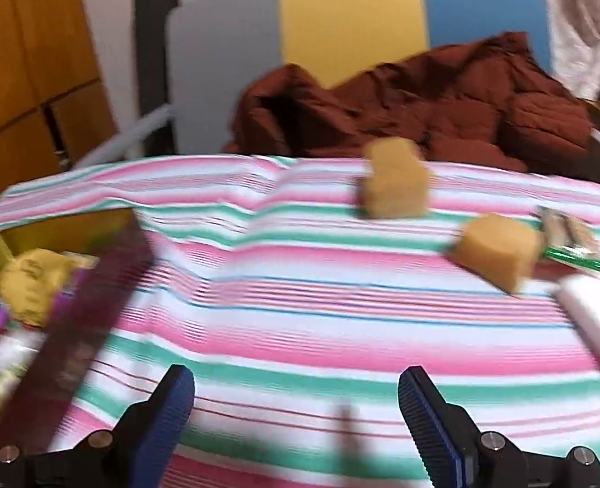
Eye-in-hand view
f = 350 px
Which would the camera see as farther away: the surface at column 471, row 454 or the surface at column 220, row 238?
The surface at column 220, row 238.

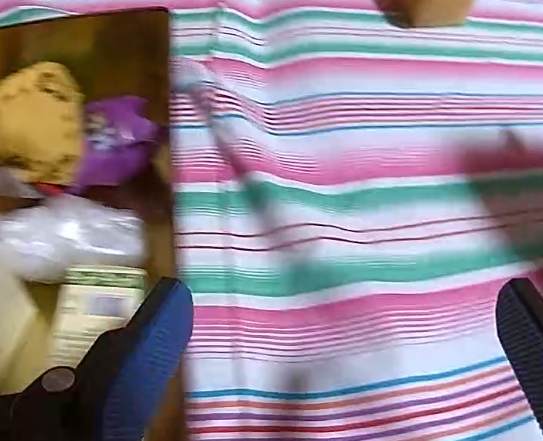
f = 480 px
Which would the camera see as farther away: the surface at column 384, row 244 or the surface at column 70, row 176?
The surface at column 384, row 244.

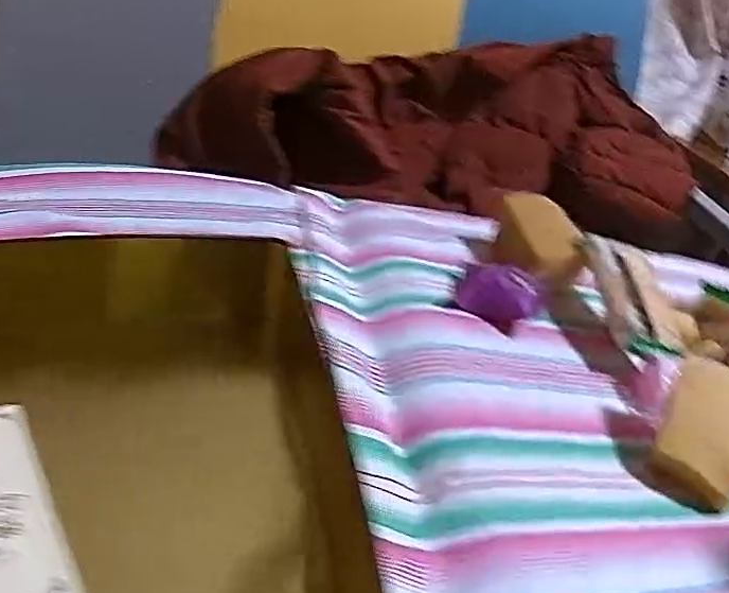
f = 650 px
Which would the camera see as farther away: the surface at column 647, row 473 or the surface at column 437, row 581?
The surface at column 647, row 473.

